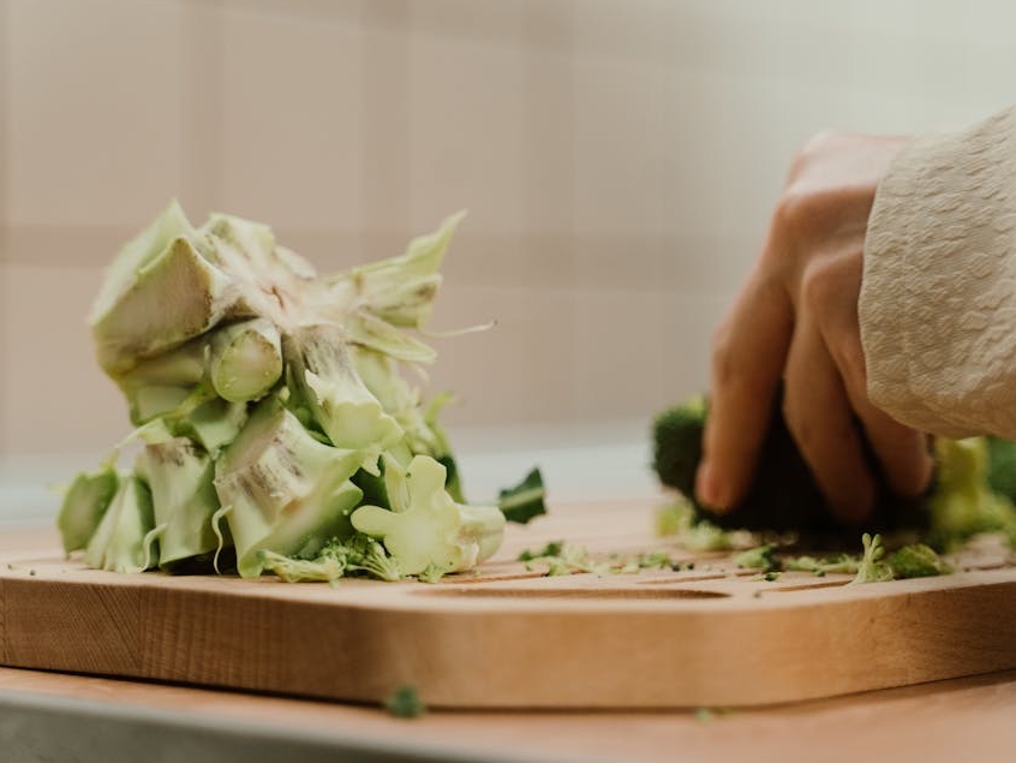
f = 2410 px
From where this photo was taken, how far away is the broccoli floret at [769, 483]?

26.4 inches

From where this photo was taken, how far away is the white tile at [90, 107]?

42.1 inches

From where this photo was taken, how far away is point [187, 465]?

22.7 inches

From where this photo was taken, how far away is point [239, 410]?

22.8 inches

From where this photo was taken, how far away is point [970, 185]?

22.6 inches

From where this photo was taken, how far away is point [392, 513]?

22.2 inches

